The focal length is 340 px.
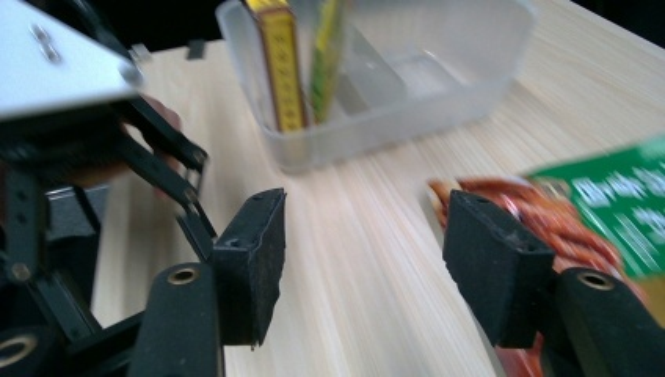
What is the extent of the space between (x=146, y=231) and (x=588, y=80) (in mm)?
446

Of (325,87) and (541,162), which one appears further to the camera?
(541,162)

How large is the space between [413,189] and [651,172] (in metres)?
0.18

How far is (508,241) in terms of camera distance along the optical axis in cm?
7.3

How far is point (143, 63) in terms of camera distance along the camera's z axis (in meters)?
0.41

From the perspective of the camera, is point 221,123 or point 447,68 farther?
point 447,68

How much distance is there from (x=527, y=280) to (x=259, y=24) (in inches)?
7.80

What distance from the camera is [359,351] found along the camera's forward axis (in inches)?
7.82

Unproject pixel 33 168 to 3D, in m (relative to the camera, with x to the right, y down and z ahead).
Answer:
(-0.136, -0.009, 0.155)

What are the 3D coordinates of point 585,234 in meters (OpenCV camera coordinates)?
(0.171, 0.031, 0.229)

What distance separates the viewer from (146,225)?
0.858ft

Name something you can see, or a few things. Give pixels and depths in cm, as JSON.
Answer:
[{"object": "packet", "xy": [596, 212], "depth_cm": 23.9}, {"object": "carton", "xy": [281, 63], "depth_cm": 22.3}, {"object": "bin", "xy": [469, 95], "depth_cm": 28.2}]

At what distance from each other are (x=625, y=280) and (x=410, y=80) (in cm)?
25.3

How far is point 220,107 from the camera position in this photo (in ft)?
1.15

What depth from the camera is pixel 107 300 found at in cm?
22.4

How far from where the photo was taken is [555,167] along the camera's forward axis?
0.27 meters

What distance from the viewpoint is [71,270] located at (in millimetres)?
310
